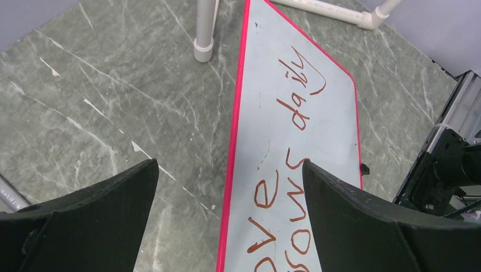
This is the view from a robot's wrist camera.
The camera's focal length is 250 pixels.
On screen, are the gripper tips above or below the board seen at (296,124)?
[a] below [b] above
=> [a] below
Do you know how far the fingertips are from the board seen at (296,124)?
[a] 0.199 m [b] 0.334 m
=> [a] 0.199 m
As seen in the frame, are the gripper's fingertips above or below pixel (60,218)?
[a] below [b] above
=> [b] above
